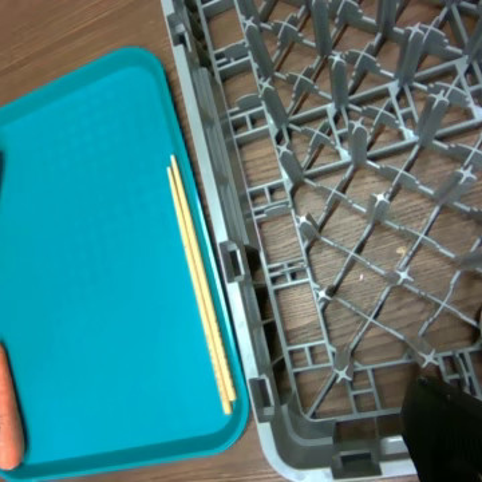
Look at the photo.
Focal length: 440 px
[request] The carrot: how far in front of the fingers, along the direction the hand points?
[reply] about 0.240 m
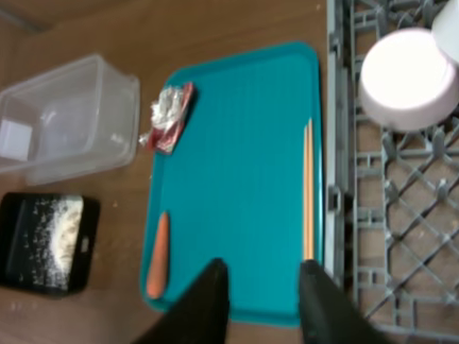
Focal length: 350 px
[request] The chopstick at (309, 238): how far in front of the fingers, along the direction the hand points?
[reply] about 0.301 m
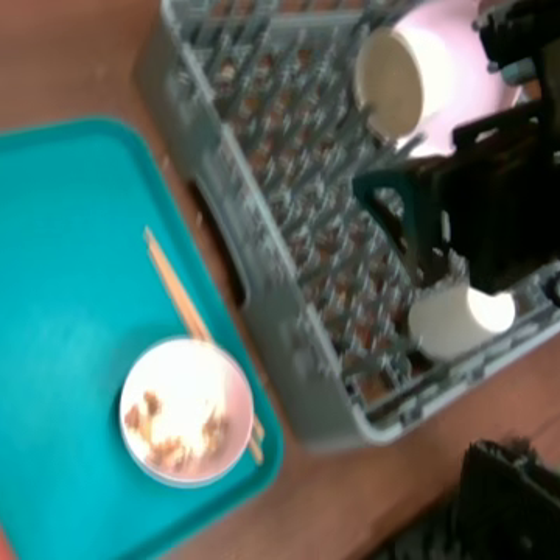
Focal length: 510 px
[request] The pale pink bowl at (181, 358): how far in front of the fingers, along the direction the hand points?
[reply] about 0.317 m
